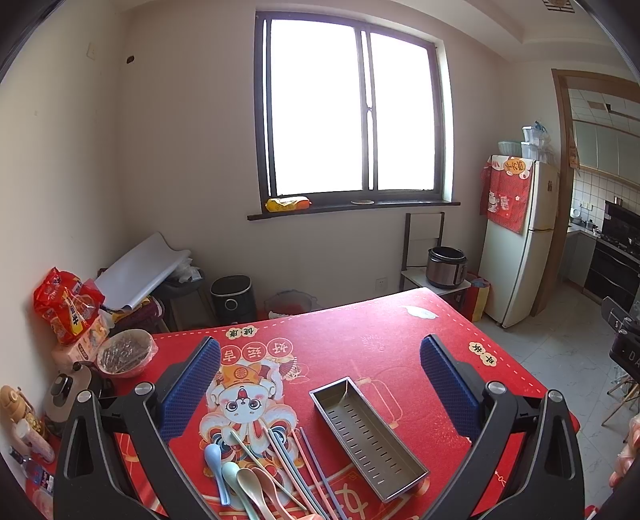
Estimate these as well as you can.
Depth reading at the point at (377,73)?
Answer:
1.28 meters
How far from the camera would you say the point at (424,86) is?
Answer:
1.40 meters
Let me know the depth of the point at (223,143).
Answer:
1.14 meters
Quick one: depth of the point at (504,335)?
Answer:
1.52 meters
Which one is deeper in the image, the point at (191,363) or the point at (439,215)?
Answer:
the point at (439,215)
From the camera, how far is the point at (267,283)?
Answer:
1.48 meters
